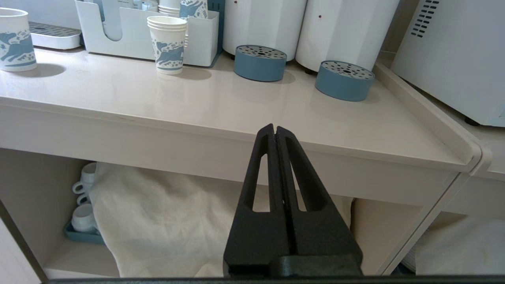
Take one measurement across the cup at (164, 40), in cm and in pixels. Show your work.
Physical size ≈ 10.9 cm
Edge pixels: (162, 73), (167, 16)
Size in the image = √((167 − 162)² + (73 − 16)²) = 57 px
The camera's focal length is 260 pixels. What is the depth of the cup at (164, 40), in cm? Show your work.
Depth = focal length × physical size / size in the image = 260 × 10.9 / 57 = 49.7 cm
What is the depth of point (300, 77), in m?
0.628
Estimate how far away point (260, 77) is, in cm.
55.9
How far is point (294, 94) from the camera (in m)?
0.529
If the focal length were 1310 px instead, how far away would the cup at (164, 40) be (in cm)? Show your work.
Depth = focal length × physical size / size in the image = 1310 × 10.9 / 57 = 250.5 cm
